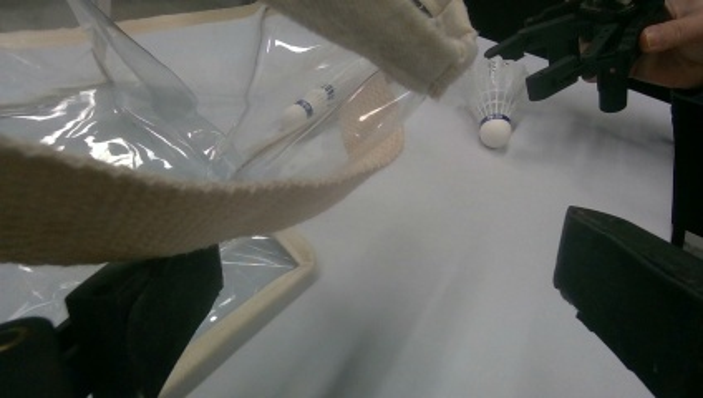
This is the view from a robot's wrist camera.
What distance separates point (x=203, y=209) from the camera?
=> 6.0 centimeters.
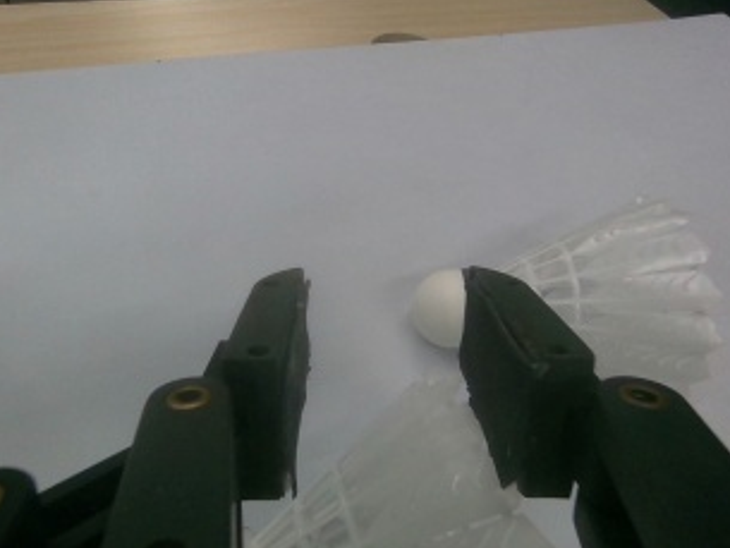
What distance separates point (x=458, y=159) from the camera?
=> 24.2 centimeters.
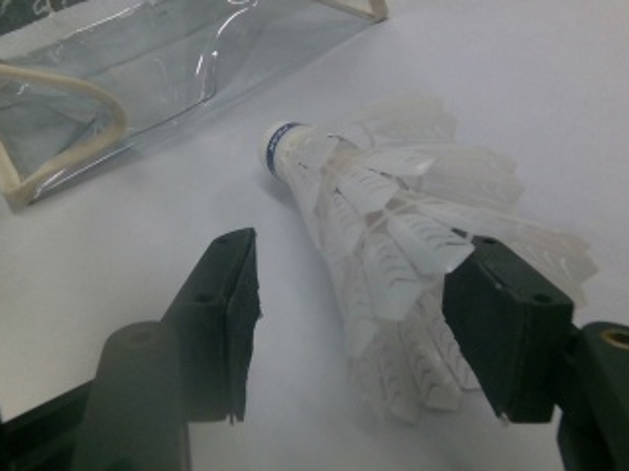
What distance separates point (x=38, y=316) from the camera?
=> 16.5 centimeters.
